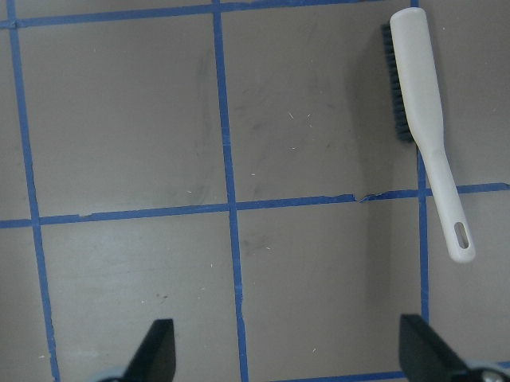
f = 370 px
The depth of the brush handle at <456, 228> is 38.6 cm.
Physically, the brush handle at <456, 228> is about 12.0 cm in length.
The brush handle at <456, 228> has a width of 2.3 cm.
